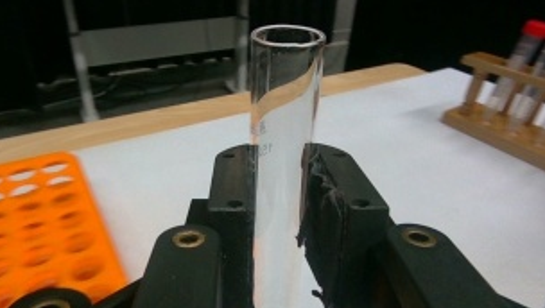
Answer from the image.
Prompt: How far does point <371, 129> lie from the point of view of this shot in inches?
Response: around 18.7 in

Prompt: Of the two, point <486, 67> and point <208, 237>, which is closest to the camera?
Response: point <208, 237>

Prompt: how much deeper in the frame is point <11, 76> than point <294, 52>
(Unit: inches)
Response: around 54.8 in

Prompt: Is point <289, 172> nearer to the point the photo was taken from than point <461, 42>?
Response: yes

